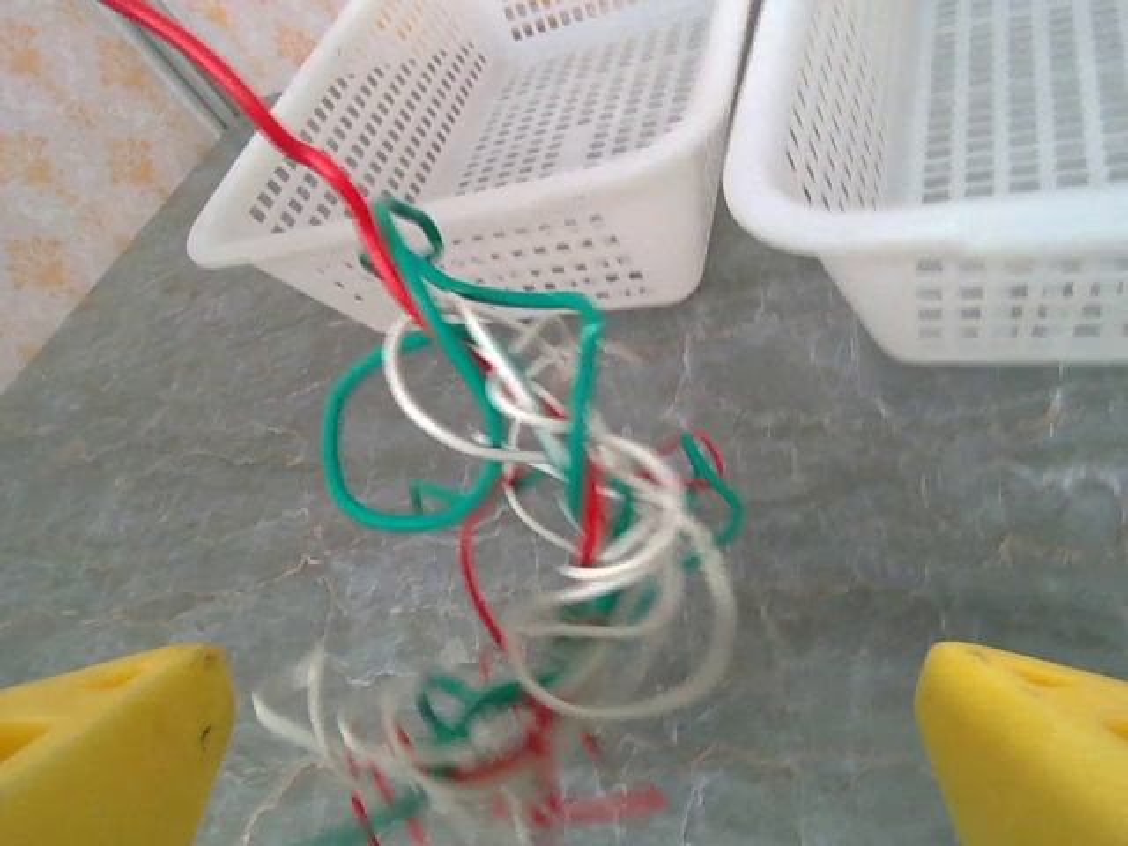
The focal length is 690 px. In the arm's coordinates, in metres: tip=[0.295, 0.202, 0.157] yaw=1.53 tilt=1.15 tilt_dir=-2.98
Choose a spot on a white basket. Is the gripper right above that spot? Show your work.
White basket: pixel (926, 145)
Going straight down, the gripper lands at: (776, 817)
Offset right in the image ≈ 0.115 m
Offset up in the image ≈ 0.255 m
Image right, in the arm's axes = (cos(yaw), sin(yaw)) = (cos(1.53), sin(1.53)) = (0.041, 0.999)
Image up, in the arm's axes = (-sin(yaw), cos(yaw)) = (-0.999, 0.041)
Move = offset right * image right + offset up * image up = 0.115 * (0.041, 0.999) + 0.255 * (-0.999, 0.041) = (-0.250, 0.125) m
Goal = tip + move = (0.295, 0.202) + (-0.250, 0.125) = (0.045, 0.327) m
Distance to move = sqrt((-0.250)^2 + 0.125^2) = 0.280 m
Lined up (within 0.02 m)? 0.280 >= 0.02, so no
